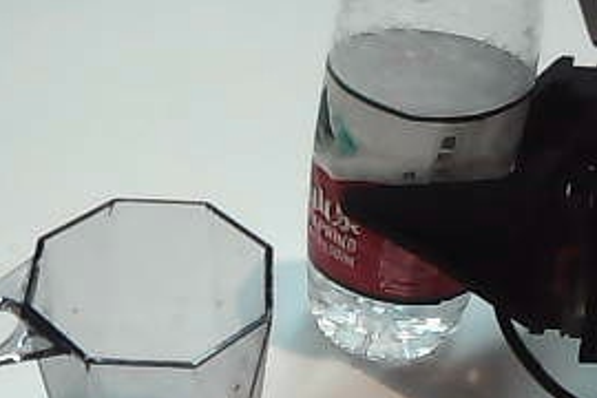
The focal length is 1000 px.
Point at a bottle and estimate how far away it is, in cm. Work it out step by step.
Pixel: (434, 58)
Edges: (333, 45), (529, 89)
Apparent size = √((529 − 333)² + (89 − 45)²) = 201 px
Physical size ≈ 6.7 cm
Depth = focal length × physical size ÷ apparent size = 1000 × 6.7 ÷ 201 = 33.3 cm
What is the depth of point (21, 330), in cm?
30.7
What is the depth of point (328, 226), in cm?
38.9
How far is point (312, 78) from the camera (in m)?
0.59
